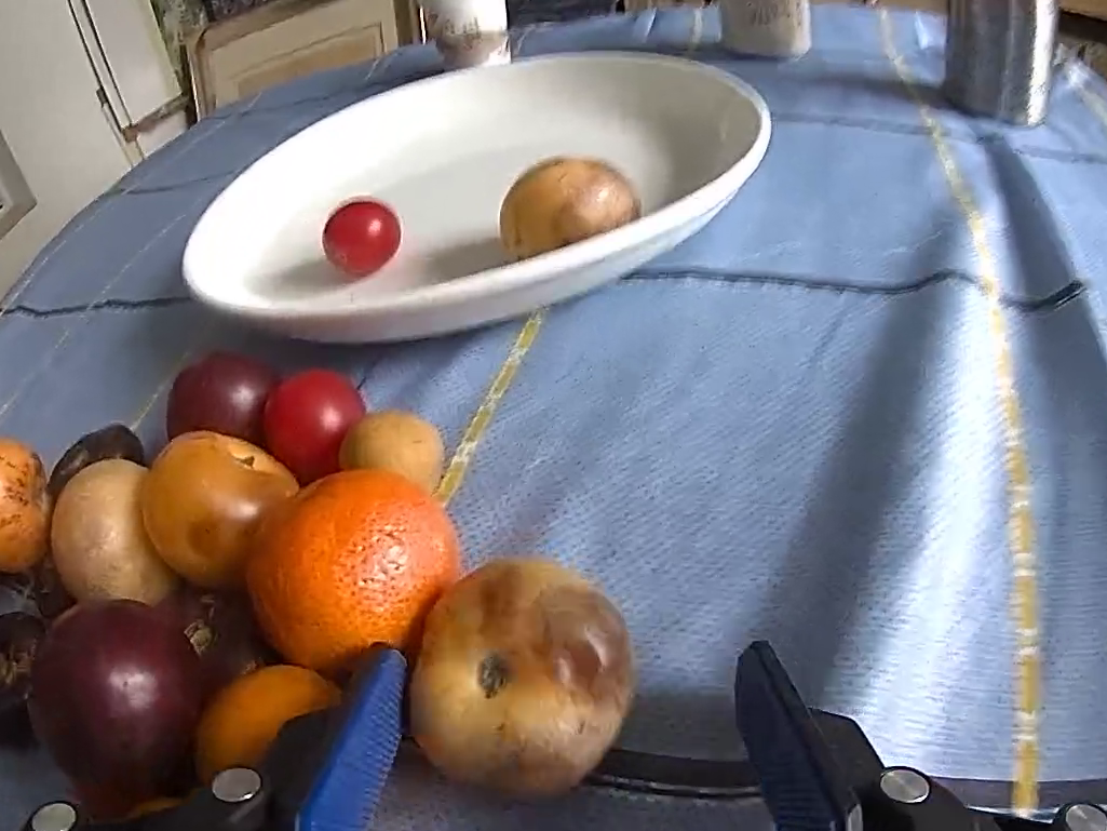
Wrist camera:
Toward the round tan fruit at (525, 678), the red tomato at (363, 235) must move in the image in this vertical direction: down.
the depth move for the round tan fruit at (525, 678) to reach the white bowl at (441, 146), relative to the camera, is farther
In image terms, the vertical direction the white bowl at (441, 146) must move to reach the round tan fruit at (525, 678) is down.
Along the camera's depth axis, the round tan fruit at (525, 678) relative to the red tomato at (363, 235) is closer.
